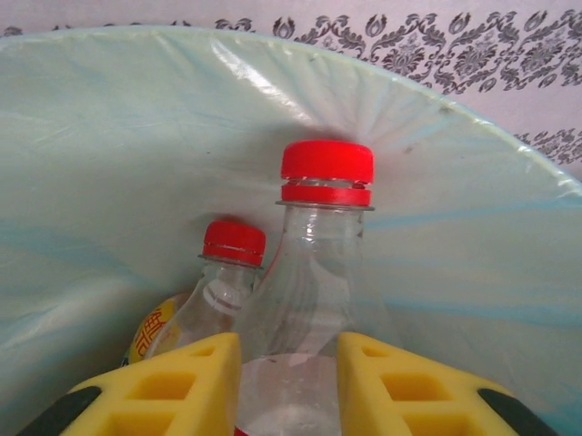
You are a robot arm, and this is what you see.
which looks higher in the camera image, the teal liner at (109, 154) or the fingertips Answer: the teal liner at (109, 154)
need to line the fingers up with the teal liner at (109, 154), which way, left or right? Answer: left
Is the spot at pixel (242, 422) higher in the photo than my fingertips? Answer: no
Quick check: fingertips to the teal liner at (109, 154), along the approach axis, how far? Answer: 53 mm
